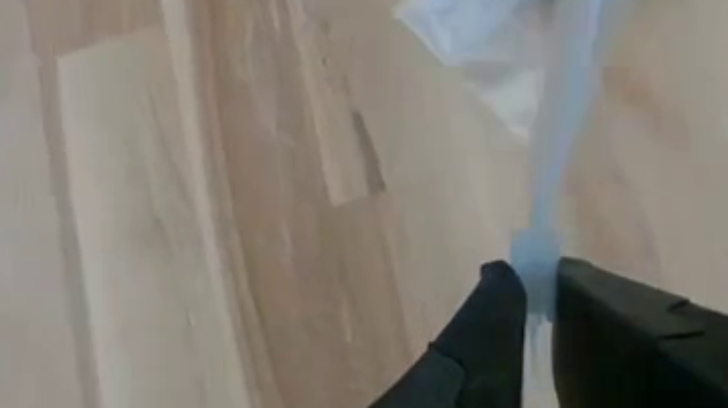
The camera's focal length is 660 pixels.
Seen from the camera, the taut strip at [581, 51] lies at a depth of 0.184 metres.
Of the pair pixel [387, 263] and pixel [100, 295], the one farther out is pixel [100, 295].
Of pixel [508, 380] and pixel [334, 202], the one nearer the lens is pixel [508, 380].
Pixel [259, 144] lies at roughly 0.215 metres from the camera.
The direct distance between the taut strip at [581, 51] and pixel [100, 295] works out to 0.170 metres.
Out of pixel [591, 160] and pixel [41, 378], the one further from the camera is pixel [41, 378].
